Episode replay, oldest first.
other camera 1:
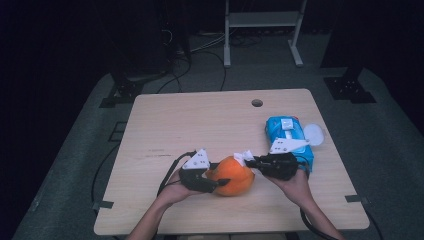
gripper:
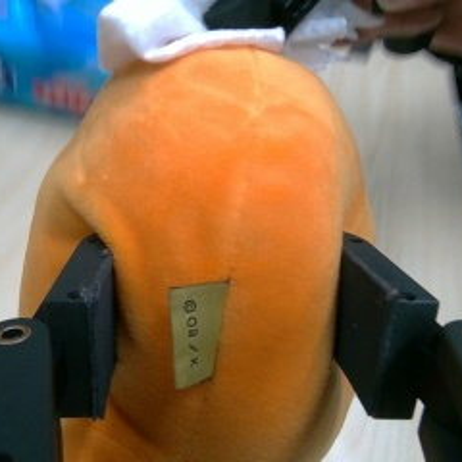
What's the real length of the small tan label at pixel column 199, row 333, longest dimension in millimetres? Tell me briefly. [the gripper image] My estimate is 19 millimeters.
